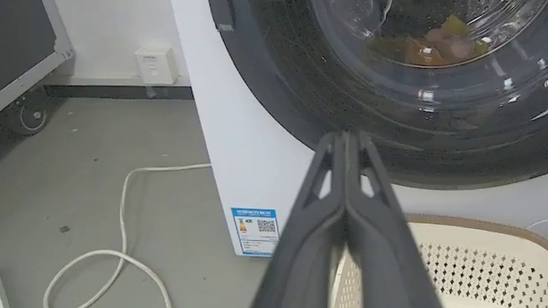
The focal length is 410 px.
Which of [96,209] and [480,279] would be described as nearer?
[480,279]

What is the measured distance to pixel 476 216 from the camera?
0.559 metres

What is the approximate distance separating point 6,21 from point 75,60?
252 mm

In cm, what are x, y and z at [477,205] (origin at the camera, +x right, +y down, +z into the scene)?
(28.6, 7.5, 54.7)

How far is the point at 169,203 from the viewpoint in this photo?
90.6 cm

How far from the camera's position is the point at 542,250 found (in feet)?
1.634

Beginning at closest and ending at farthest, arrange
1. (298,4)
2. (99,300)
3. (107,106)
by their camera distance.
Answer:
(298,4), (99,300), (107,106)

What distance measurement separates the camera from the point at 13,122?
1.182 metres

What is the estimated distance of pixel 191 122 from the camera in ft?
3.743

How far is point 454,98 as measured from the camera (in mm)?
474

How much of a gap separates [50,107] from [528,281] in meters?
1.334

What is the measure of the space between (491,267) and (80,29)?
1168 millimetres

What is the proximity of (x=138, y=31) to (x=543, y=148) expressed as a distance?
1.041m

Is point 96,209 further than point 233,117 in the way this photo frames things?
Yes

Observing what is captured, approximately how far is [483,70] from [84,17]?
107.5 centimetres

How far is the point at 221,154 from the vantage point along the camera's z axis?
58.7 centimetres

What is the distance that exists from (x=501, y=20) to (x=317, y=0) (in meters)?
0.210

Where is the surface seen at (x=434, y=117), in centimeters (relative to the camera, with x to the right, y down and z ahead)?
(19.0, -4.3, 46.3)

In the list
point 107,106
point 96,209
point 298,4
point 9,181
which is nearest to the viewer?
point 298,4

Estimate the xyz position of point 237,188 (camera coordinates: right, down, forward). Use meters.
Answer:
(-0.050, 0.050, 0.624)

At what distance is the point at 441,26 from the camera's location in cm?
44.1

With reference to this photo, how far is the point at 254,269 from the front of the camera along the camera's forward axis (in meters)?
0.733

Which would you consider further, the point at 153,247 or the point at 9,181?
the point at 9,181
